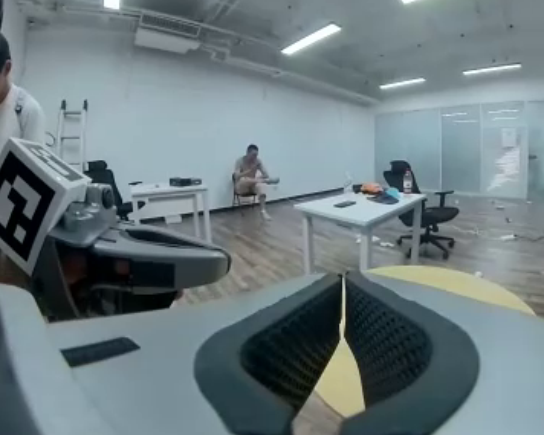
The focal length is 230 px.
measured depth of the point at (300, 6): 9.3 feet
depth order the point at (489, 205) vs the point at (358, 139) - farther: The point at (358, 139)
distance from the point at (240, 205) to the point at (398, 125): 15.7 feet
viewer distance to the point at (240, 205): 15.9 feet
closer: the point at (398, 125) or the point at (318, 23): The point at (318, 23)
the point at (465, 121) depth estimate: 12.9 feet
